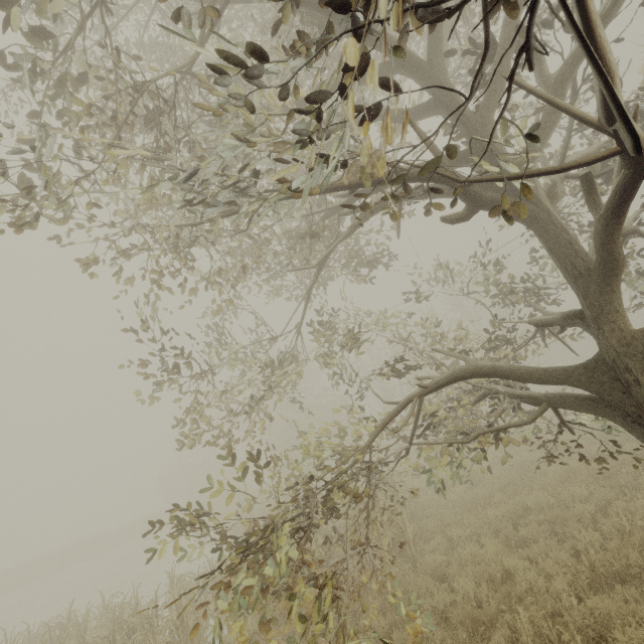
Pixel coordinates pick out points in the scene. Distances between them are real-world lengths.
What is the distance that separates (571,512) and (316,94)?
971 centimetres

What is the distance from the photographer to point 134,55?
399 centimetres

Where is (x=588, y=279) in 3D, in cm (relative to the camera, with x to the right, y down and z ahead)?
(315, -51, 382)

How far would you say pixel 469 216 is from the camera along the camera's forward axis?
4078 millimetres

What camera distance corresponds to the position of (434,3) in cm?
130

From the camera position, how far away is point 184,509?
15.3 feet

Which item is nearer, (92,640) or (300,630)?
(300,630)

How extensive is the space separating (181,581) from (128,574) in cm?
1656

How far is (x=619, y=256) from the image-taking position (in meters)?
3.28

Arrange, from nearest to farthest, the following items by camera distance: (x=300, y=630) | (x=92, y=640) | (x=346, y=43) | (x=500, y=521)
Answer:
(x=346, y=43), (x=300, y=630), (x=92, y=640), (x=500, y=521)

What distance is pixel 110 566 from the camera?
25.1 meters

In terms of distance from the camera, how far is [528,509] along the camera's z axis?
28.3 feet

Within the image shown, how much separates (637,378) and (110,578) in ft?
99.1

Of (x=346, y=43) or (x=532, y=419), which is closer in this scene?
(x=346, y=43)

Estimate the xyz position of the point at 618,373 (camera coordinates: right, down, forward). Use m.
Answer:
(3.28, 0.57, 3.56)

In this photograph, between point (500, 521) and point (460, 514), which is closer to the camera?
point (500, 521)

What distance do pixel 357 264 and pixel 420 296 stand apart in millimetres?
1827

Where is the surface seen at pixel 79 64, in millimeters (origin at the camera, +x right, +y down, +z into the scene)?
(-2886, -3066, 3840)

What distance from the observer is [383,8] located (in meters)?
0.95

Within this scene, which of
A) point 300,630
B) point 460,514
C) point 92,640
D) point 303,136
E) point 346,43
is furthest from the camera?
point 460,514
